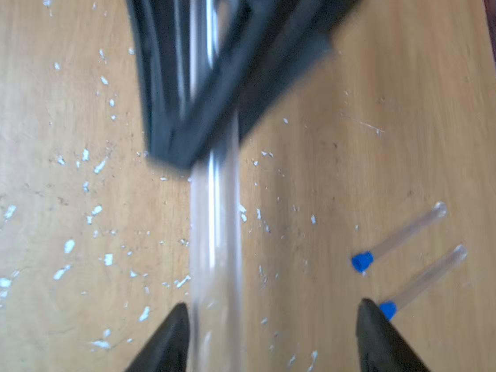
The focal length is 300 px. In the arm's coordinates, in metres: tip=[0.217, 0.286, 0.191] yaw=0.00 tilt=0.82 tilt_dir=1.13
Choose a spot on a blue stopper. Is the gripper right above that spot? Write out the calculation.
Blue stopper: at (363, 260)
Going straight down, the gripper lands at: (179, 264)
Error right in the picture ≈ 0.190 m
Error up in the picture ≈ 0.000 m
Picture right, in the arm's axes = (cos(yaw), sin(yaw)) = (cos(0.00), sin(0.00)) = (1.000, 0.000)
Picture up, in the arm's axes = (-sin(yaw), cos(yaw)) = (0.000, 1.000)
Move = error right × picture right + error up × picture up = 0.190 × (1.000, 0.000) + 0.000 × (0.000, 1.000) = (0.190, 0.000) m
New position = tip + move = (0.217, 0.286) + (0.190, 0.000) = (0.407, 0.286) m
Distance to move = √(0.190² + 0.000²) = 0.190 m
Lined up (within 0.02 m)? 0.190 ≥ 0.02, so no
